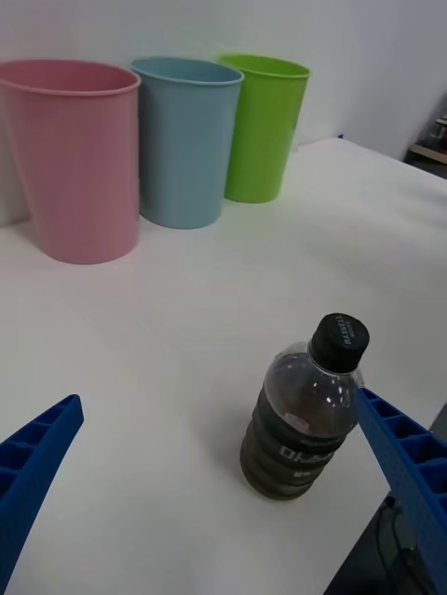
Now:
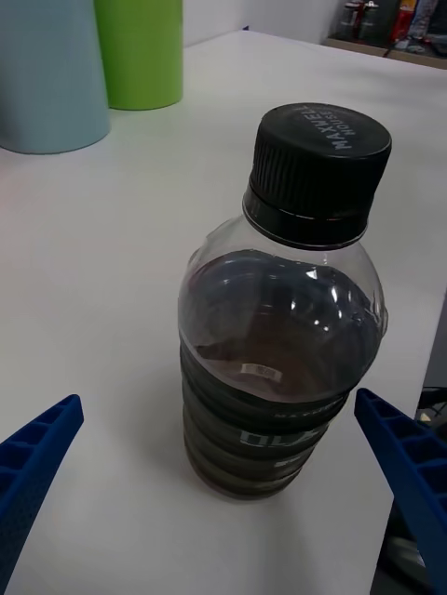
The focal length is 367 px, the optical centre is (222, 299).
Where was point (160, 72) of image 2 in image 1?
[267, 180]
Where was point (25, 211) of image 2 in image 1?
[157, 270]
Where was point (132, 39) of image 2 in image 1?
[253, 157]
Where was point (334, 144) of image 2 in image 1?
[344, 341]
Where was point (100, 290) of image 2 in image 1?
[200, 340]
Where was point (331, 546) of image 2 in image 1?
[317, 541]
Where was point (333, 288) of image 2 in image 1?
[340, 388]
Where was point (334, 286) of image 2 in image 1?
[341, 387]
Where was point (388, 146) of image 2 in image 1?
[366, 342]
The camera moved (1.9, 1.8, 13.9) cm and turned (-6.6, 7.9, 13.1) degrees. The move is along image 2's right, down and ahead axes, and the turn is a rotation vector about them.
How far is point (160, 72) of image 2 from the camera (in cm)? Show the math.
Match in image 1: (267, 180)
Lens distortion: small
Corrected for the turn = (267, 180) rotated by (6.6, -7.9, -13.1) degrees = (183, 130)
Parallax in y = 130 - 72 = 58 px
Pixels from centre = 130 - 299 = -169 px
Depth = (focal length · move down - pixels from centre · move ahead) / parallax = (367 · 1.8 - (-169) · 13.9) / 58 = (660.6 - (-2349.1)) / 58 = 3009.7 / 58 = 51.9 cm
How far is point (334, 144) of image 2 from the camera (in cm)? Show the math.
Match in image 1: (344, 341)
Lens distortion: small
Corrected for the turn = (344, 341) rotated by (6.6, -7.9, -13.1) degrees = (291, 276)
Parallax in y = 276 - 144 = 132 px
Pixels from centre = 276 - 299 = -23 px
Depth = (focal length · move down - pixels from centre · move ahead) / parallax = (367 · 1.8 - (-23) · 13.9) / 132 = (660.6 - (-319.7)) / 132 = 980.3 / 132 = 7.4 cm
